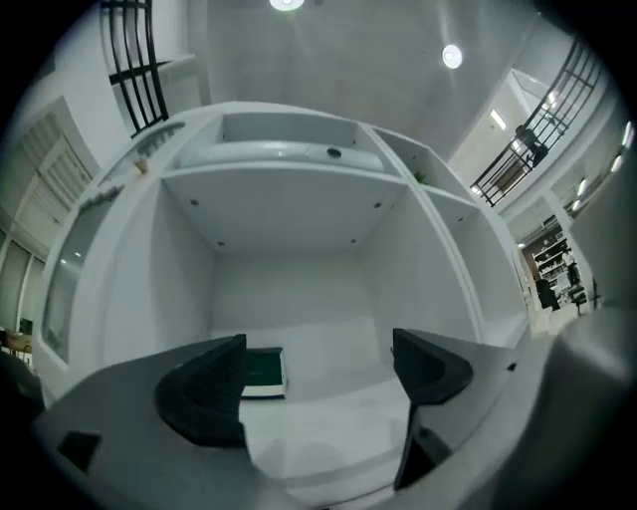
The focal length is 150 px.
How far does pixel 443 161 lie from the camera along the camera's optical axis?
0.37m

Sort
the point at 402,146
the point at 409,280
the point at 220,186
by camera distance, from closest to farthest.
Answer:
the point at 220,186 < the point at 409,280 < the point at 402,146

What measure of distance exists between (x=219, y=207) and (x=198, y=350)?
0.23 metres

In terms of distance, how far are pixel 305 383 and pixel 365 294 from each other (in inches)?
9.76

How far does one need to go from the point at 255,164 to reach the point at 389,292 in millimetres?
319

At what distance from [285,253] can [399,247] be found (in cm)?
26.1

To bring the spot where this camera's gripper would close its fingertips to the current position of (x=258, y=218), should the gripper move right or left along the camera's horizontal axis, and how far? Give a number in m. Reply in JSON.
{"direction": "left", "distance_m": 0.117}

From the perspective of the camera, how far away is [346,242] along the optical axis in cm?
36.7

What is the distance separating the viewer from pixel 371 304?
0.35 meters

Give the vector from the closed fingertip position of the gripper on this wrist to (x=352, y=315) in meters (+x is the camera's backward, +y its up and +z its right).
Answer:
(-0.227, -0.086, 0.069)

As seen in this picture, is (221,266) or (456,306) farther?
(221,266)

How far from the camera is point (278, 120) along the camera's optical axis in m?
0.32

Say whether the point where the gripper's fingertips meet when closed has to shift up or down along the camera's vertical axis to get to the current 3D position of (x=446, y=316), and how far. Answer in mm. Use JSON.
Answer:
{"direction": "down", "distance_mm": 29}

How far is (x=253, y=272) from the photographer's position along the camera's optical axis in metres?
0.34

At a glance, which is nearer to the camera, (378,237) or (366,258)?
(378,237)

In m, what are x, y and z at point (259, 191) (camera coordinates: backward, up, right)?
(-0.200, 0.094, -0.088)

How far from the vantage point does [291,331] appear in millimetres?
298

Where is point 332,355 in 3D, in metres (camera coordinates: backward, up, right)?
(-0.289, -0.213, 0.027)

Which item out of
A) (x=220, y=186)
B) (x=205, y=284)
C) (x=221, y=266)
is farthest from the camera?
(x=221, y=266)

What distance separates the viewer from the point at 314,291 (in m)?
0.35

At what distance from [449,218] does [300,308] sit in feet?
1.42

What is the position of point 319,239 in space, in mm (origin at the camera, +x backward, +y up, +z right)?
(-338, 38, 0)

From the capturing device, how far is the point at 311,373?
0.26m

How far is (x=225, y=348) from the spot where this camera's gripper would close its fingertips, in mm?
75

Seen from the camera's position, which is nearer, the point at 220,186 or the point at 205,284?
the point at 220,186

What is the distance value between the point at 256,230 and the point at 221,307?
0.621 ft

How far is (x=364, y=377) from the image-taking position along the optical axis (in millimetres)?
274
